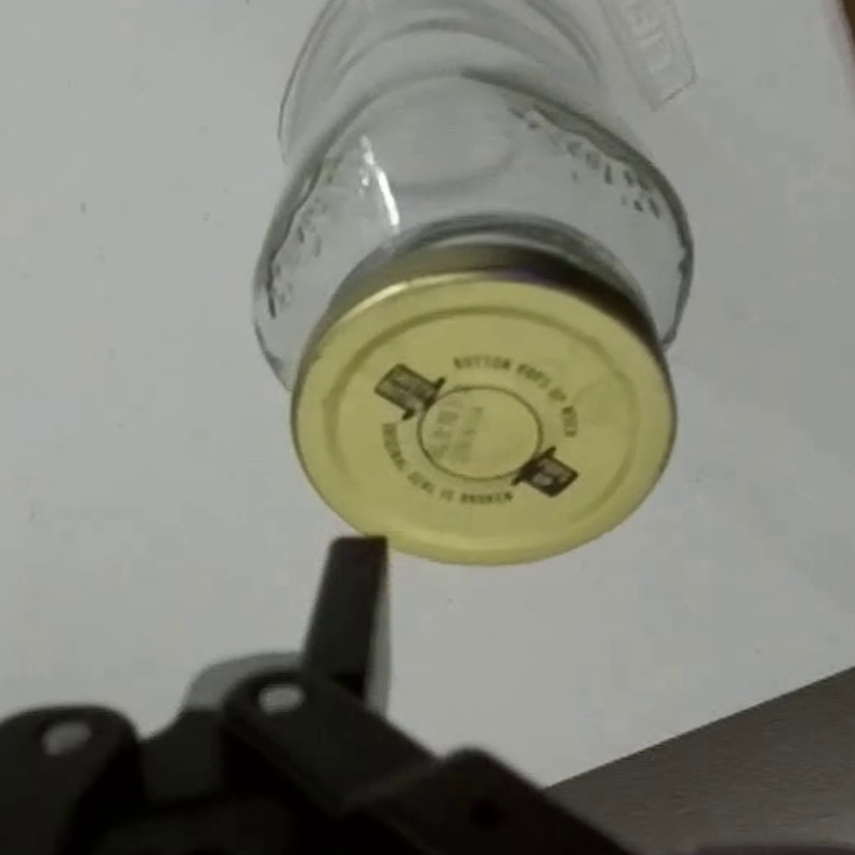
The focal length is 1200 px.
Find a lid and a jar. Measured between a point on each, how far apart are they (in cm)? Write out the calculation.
Lid: at (480, 386), depth ~ 20.0 cm
Jar: at (480, 255), depth ~ 19.2 cm
Offset across the image ~ 2.1 cm
Depth offset = 20.0 - 19.2 = 0.8 cm
Distance = sqrt(offset across the image**2 + depth offset**2) = sqrt(2.1**2 + 0.8**2) = 2.2 cm
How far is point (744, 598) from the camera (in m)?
0.477
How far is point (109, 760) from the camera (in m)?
0.102
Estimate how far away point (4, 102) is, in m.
0.342
